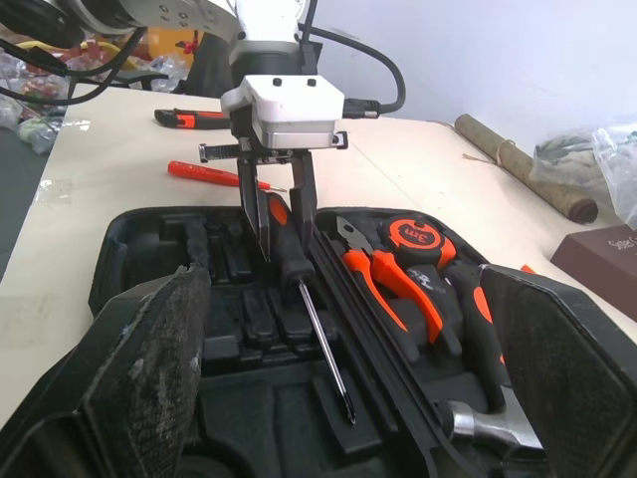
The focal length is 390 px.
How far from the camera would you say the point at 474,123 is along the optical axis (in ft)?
2.50

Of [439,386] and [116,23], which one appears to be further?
[116,23]

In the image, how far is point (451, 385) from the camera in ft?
0.73

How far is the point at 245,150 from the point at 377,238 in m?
0.14

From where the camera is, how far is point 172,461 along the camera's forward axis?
69 mm

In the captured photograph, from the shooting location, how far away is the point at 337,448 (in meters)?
0.18

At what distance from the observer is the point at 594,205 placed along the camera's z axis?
52.9cm

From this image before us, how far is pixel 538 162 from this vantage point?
0.58 meters

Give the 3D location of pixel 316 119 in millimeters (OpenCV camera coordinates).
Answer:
(-2, -63, 206)

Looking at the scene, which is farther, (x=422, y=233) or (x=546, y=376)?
(x=422, y=233)

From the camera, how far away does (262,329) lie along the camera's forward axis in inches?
8.97

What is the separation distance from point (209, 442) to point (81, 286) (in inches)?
5.79

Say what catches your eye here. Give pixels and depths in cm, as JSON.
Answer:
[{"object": "black-and-orange screwdriver", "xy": [289, 254], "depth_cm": 26.6}]

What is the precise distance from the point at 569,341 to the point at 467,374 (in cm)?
18.4

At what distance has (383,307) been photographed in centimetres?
25.7

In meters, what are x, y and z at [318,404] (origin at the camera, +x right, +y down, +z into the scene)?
(0.000, 0.086, 0.201)

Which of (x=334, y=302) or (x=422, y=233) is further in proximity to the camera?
(x=422, y=233)

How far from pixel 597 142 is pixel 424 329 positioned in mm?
378
